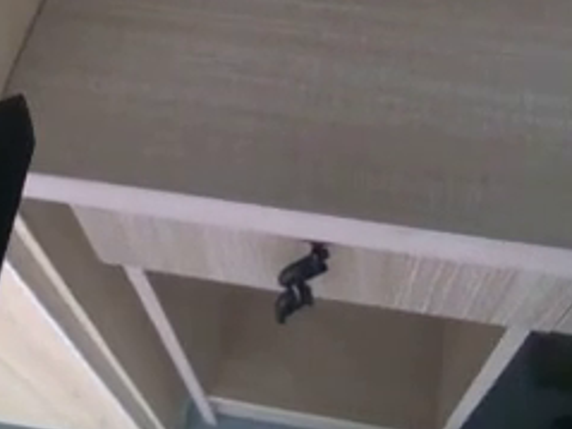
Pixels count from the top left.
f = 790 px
Point (422, 173) is at a depth of 38.0 centimeters.
Point (338, 319) lies at roughly 95.4 centimeters from the camera.
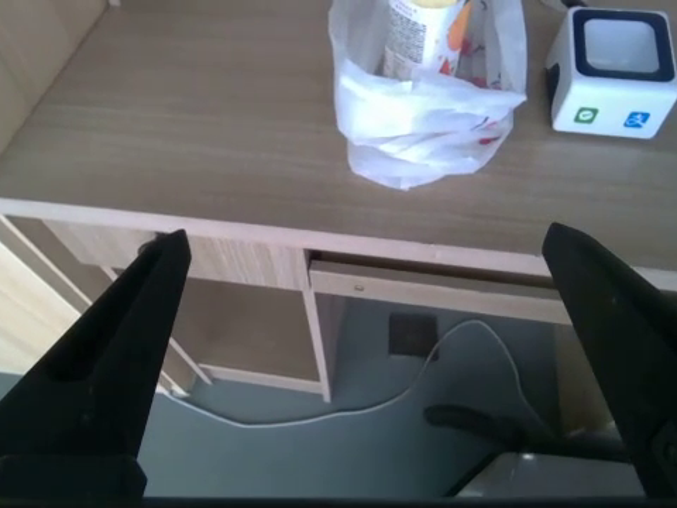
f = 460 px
Point (224, 364) is at a depth of 93.9 centimeters.
Point (536, 267) lies at roughly 39.7 centimeters from the camera.
